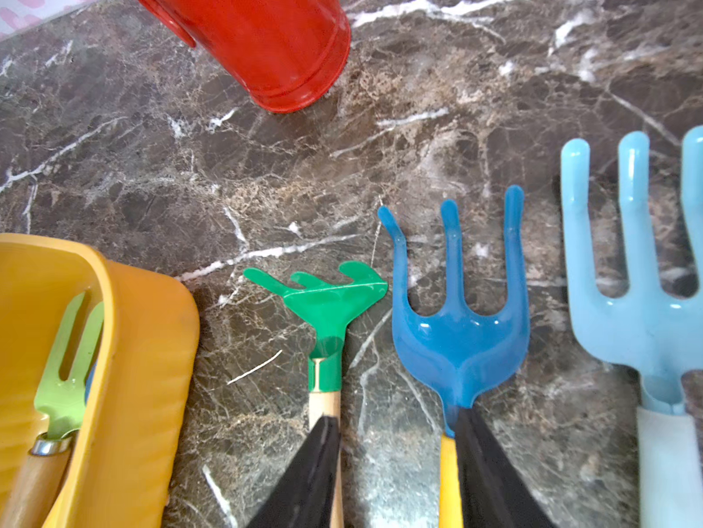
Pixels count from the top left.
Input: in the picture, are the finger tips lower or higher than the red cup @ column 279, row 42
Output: Lower.
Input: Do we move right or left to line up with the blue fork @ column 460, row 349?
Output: Right.
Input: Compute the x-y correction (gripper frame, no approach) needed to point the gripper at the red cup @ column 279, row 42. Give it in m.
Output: 0.073 m to the left, 0.120 m up.
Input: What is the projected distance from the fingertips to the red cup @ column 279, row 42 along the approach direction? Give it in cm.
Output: 15.4 cm.
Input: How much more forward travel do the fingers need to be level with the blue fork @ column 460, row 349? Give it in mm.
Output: 57 mm.
